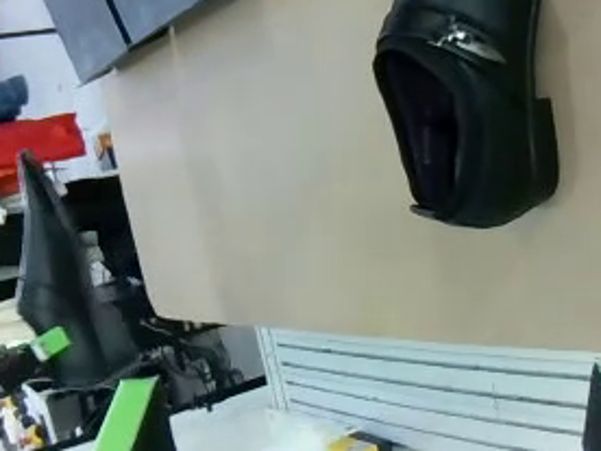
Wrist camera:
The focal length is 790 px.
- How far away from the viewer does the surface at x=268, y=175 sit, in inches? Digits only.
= 32.7
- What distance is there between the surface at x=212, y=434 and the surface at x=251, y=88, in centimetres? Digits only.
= 77.0
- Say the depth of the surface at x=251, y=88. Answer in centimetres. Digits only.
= 82.5
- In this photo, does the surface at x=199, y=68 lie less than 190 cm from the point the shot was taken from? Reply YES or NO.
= YES
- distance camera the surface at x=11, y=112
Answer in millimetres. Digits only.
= 2157
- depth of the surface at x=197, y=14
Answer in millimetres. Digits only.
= 895
